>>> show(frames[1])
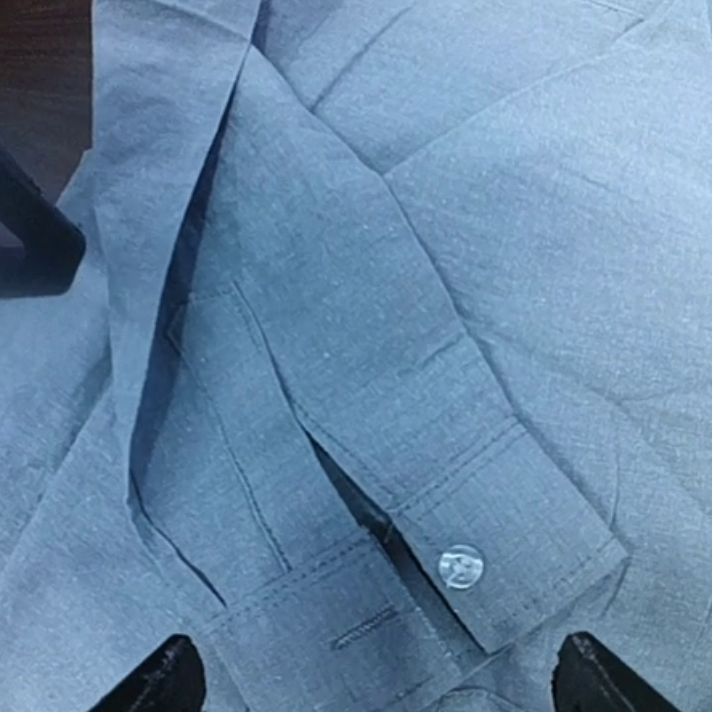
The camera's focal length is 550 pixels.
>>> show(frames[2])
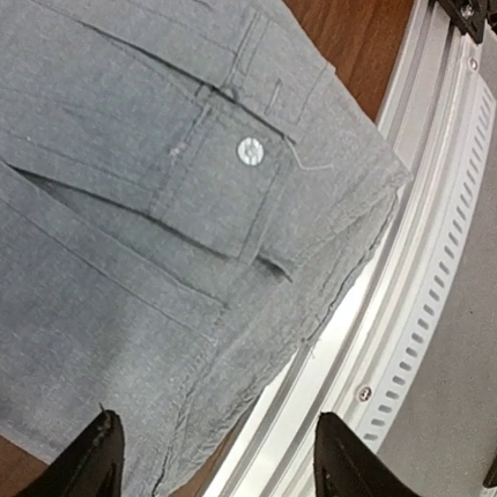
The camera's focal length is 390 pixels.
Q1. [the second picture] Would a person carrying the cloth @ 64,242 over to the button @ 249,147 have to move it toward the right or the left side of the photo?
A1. Right.

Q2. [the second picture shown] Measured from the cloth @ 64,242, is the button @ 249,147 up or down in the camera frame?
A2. Up.

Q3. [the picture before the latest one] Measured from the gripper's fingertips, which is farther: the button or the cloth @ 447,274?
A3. The cloth.

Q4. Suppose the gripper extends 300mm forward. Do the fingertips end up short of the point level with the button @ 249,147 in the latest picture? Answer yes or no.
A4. No.

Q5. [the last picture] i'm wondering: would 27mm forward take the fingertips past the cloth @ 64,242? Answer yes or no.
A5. No.

